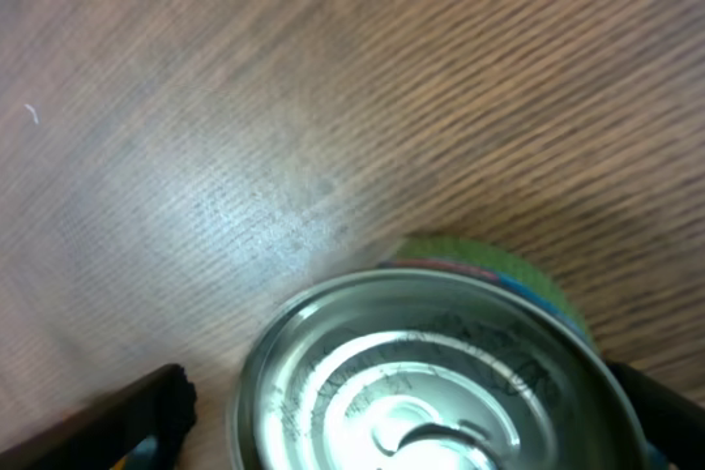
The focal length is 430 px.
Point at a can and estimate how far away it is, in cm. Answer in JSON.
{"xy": [424, 366], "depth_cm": 7.3}
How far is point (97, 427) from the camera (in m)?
0.067
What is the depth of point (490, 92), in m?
0.091
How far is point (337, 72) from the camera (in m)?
0.099
